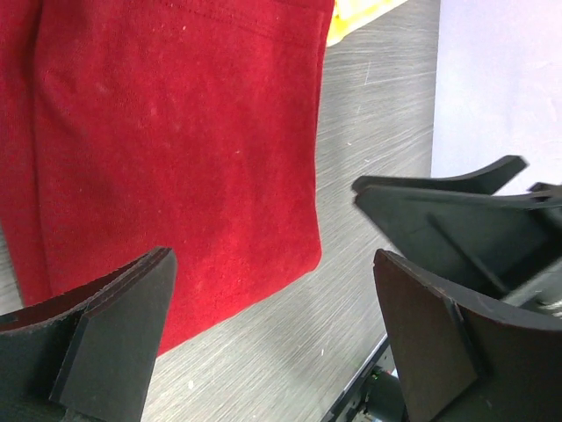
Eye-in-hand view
1. Looking at this photo, would you say the point at [158, 56] is nearer to the camera than the point at [61, 307]?
no
2. What distance is there between the point at [482, 360] and the point at [308, 273]? Give it in centimeters. Leave out the unit.
27.3
3. From the point at [431, 378], how far is the point at [158, 56]? Give it in centimeters. Leave out the unit.
17.5
4. Does the point at [543, 127] lie farther from the camera than the point at [338, 326]?
yes
5. Assess if the point at [482, 360] is at a larger distance from the camera than the point at [431, 378].
no
